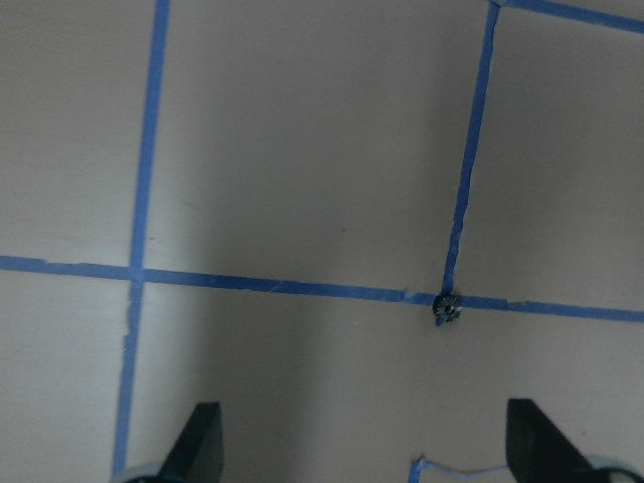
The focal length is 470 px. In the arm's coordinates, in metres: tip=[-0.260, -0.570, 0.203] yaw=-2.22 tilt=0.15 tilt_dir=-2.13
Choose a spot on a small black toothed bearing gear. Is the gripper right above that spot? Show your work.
Small black toothed bearing gear: pixel (448, 304)
Where the gripper would land: (303, 290)
Error right in the picture ~ 0.119 m
Error up in the picture ~ -0.016 m
Picture right, in the arm's axes = (cos(yaw), sin(yaw)) = (cos(-2.22), sin(-2.22)) = (-0.605, -0.797)
Picture up, in the arm's axes = (-sin(yaw), cos(yaw)) = (0.797, -0.605)
Move = error right * picture right + error up * picture up = 0.119 * (-0.605, -0.797) + (-0.016) * (0.797, -0.605) = (-0.085, -0.085) m
Target = tip + move = (-0.260, -0.570) + (-0.085, -0.085) = (-0.345, -0.655) m
Distance to move = sqrt((-0.085)**2 + (-0.085)**2) = 0.120 m
Lined up (within 0.02 m)? 0.120 >= 0.02, so no
